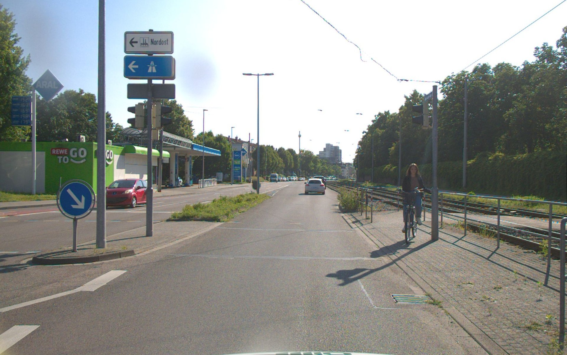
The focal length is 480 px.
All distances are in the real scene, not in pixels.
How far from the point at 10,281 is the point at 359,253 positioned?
6069 millimetres

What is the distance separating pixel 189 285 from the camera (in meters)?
6.59

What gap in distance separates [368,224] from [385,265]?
22.0 ft

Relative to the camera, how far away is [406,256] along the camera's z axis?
30.2 ft

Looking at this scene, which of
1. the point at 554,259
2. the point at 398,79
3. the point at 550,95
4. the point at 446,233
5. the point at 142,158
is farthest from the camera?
the point at 142,158

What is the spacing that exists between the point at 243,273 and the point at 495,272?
12.9 ft

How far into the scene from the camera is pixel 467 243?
10.5 meters

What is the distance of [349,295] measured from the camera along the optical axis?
618cm

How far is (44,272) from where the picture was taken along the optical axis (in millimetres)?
7645

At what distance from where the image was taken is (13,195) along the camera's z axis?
29.5 metres

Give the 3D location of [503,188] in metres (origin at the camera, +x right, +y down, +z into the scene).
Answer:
(16.87, 0.99, 37.29)

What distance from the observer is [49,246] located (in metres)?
10.1

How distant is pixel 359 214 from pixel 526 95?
32.4 metres

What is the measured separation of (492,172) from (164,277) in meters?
37.6

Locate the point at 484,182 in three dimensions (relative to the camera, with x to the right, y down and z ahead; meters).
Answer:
(17.01, 0.68, 41.35)

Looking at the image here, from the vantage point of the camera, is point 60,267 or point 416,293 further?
point 60,267

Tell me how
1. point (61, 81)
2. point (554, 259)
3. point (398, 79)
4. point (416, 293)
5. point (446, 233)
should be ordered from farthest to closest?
1. point (61, 81)
2. point (398, 79)
3. point (446, 233)
4. point (554, 259)
5. point (416, 293)

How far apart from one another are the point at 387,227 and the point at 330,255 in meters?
5.03

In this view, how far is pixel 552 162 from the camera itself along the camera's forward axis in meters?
30.1

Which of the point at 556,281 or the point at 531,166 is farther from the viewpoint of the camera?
the point at 531,166

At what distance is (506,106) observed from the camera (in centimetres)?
5225

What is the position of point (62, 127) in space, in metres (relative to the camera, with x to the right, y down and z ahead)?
(-35.15, -6.93, 74.33)

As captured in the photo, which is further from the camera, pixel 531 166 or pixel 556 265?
pixel 531 166
